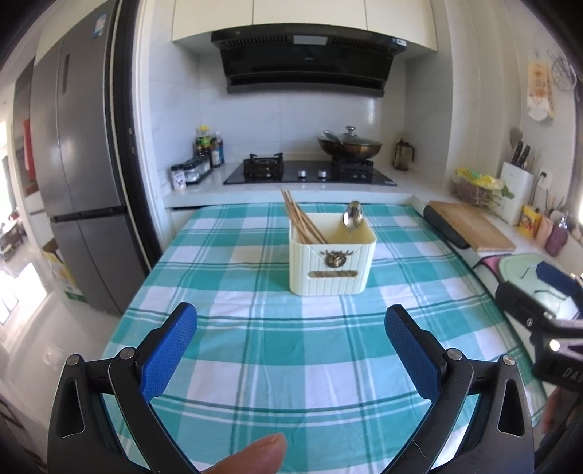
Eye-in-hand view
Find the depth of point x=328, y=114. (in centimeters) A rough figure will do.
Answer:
about 115 centimeters
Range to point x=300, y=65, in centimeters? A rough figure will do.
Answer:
about 88 centimeters
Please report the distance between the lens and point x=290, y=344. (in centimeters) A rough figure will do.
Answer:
about 35 centimeters
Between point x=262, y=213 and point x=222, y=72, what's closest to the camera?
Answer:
point x=262, y=213
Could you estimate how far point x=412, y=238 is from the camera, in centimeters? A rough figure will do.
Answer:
about 62 centimeters
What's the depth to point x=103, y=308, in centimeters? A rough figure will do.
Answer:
about 114 centimeters
